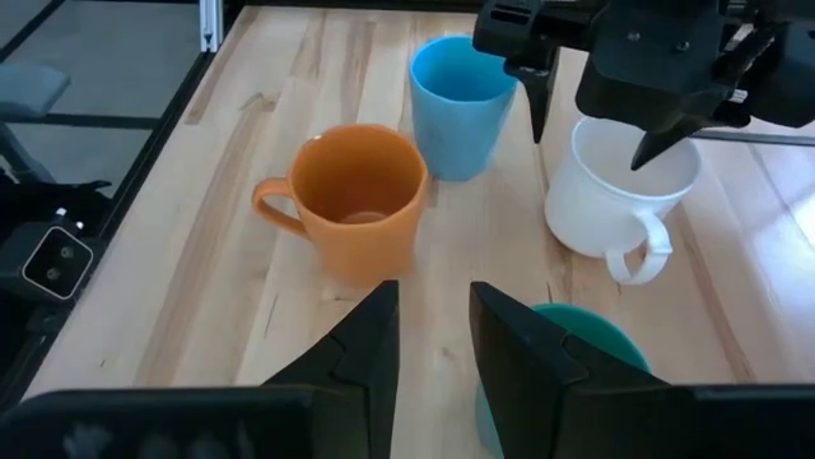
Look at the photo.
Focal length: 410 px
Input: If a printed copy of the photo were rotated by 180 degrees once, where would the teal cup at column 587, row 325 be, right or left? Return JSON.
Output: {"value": "left"}
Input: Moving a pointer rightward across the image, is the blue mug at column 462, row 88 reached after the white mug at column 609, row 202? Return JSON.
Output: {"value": "no"}
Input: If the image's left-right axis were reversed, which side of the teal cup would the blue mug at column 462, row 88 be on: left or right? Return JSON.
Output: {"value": "right"}
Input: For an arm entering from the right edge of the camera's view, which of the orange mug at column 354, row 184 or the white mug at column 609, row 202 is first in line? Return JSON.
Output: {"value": "the white mug"}
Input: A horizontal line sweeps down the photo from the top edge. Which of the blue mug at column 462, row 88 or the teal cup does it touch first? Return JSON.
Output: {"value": "the blue mug"}
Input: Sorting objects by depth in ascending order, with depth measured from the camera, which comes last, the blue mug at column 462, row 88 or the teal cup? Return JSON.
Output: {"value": "the blue mug"}
